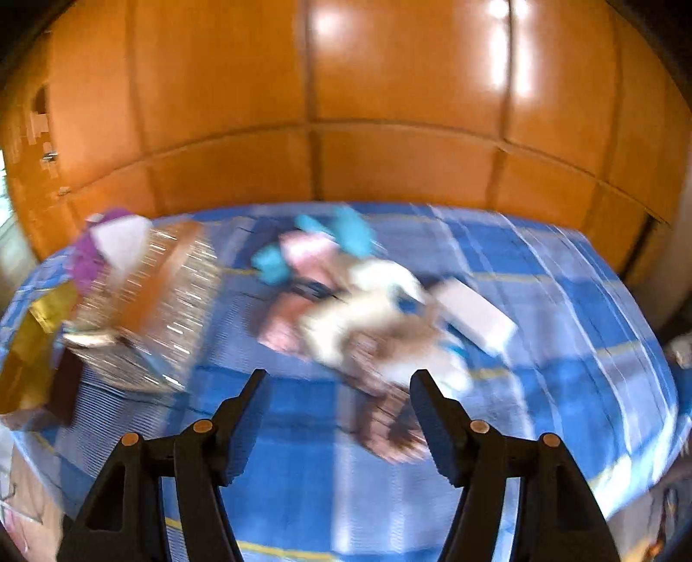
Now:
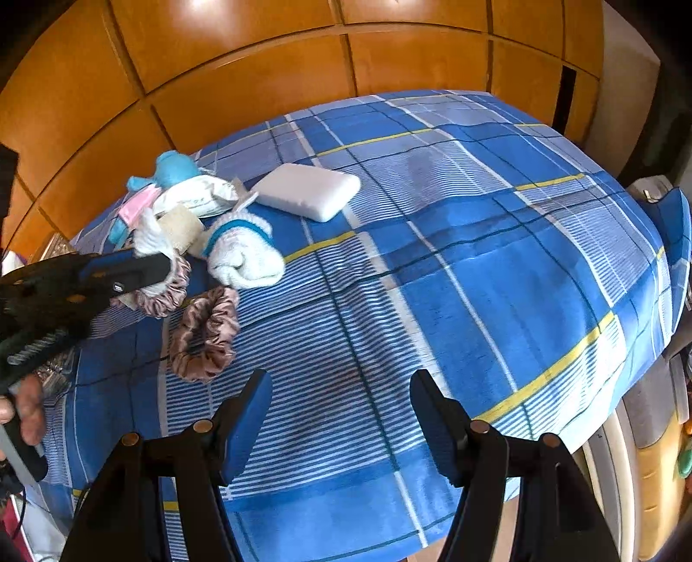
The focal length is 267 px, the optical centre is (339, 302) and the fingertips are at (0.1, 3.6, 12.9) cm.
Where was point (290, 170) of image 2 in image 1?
[464, 293]
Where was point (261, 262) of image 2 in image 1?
[455, 378]
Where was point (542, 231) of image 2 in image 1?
[606, 395]
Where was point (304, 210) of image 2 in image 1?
[474, 337]
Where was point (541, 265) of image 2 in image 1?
[601, 421]
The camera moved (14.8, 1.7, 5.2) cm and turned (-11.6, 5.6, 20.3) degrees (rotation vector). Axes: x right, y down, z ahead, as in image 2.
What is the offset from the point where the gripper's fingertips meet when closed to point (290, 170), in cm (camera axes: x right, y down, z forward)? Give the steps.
In image 1: (464, 293)
Lens distortion: too large to triangulate
Depth by eye ≈ 24.5 cm
Right of the camera ≈ -5.0 cm
Down from the camera ≈ -13.5 cm
From the fingertips = (right, down, depth) - fingertips = (-5.0, -13.5, 24.5) - (0.1, 3.6, 12.9) = (-5.1, -17.1, 11.6) cm
Is that point where the fingertips would close? no
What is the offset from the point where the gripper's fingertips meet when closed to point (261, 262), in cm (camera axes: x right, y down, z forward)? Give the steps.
In image 1: (455, 378)
Lens distortion: too large to triangulate
Depth by eye ≈ 16.8 cm
Right of the camera ≈ -5.1 cm
Down from the camera ≈ -2.6 cm
From the fingertips = (right, down, depth) - fingertips = (-5.1, -2.6, 16.8) - (0.1, 3.6, 12.9) = (-5.2, -6.2, 3.9) cm
Is that point where the fingertips would close? no
